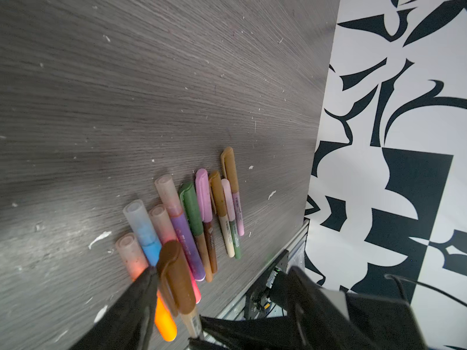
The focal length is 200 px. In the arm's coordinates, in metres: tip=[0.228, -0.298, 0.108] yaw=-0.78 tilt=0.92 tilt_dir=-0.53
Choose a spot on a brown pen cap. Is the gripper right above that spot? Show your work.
Brown pen cap: at (227, 156)
Spot straight below the gripper: (124, 219)
Offset right in the image: about 0.126 m
Offset up in the image: about 0.025 m
Image right, in the arm's axes = (cos(yaw), sin(yaw)) = (cos(-0.78), sin(-0.78)) = (0.711, -0.703)
Image up, in the arm's axes = (-sin(yaw), cos(yaw)) = (0.703, 0.711)
Move = offset right * image right + offset up * image up = 0.126 * (0.711, -0.703) + 0.025 * (0.703, 0.711) = (0.107, -0.071) m
Target = tip + move = (0.228, -0.298) + (0.107, -0.071) = (0.335, -0.369) m
Length of the move = sqrt(0.107^2 + (-0.071)^2) = 0.128 m
Lined up (within 0.02 m)? 0.128 >= 0.02, so no
